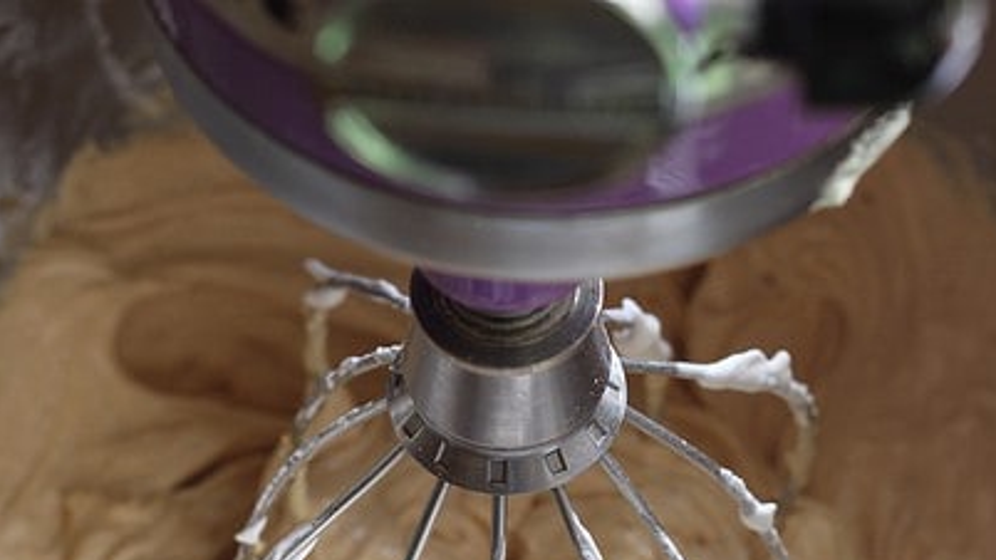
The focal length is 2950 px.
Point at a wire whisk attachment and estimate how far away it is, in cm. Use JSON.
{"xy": [504, 454], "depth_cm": 54.5}
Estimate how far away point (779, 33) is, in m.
0.410
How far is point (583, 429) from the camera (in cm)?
54.8
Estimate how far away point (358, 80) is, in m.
0.415
